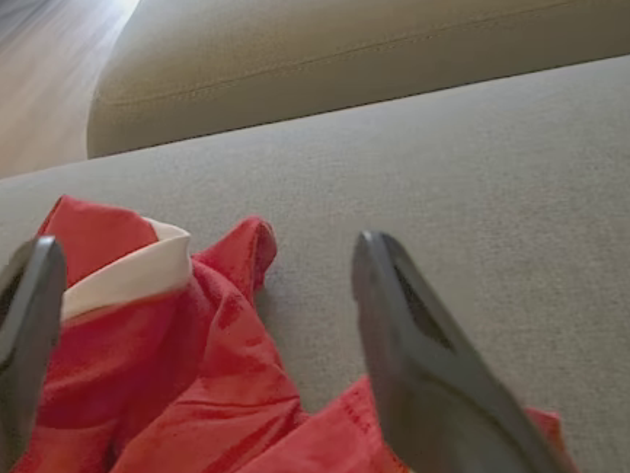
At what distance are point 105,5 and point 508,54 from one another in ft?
5.37

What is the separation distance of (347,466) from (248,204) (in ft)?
0.60

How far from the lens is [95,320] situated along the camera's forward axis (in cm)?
24.9

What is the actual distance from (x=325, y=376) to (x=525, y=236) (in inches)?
3.95

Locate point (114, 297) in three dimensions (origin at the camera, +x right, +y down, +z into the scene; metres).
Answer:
(-0.070, 0.022, 0.253)

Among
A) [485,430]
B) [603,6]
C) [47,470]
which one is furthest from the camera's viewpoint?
[603,6]

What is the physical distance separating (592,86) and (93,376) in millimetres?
292

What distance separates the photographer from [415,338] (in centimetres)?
9.6

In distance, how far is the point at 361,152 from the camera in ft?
1.29

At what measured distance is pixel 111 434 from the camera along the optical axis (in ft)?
0.81

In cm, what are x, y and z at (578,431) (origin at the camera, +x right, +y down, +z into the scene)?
(7.7, 5.7, 24.1)

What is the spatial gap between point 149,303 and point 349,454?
0.09 meters

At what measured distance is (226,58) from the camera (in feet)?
2.10

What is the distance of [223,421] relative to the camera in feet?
0.81

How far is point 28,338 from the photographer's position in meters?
0.09

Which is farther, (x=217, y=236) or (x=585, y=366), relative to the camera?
(x=217, y=236)

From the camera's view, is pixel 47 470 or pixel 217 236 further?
pixel 217 236

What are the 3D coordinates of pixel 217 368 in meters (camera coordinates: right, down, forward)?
(-0.034, 0.046, 0.262)

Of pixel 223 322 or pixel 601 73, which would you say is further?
pixel 601 73

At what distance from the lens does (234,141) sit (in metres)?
0.44

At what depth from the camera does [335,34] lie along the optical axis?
62.2 centimetres

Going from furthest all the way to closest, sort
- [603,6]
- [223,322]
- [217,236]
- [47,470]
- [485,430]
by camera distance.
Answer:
[603,6]
[217,236]
[223,322]
[47,470]
[485,430]

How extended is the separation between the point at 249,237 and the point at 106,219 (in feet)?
0.19
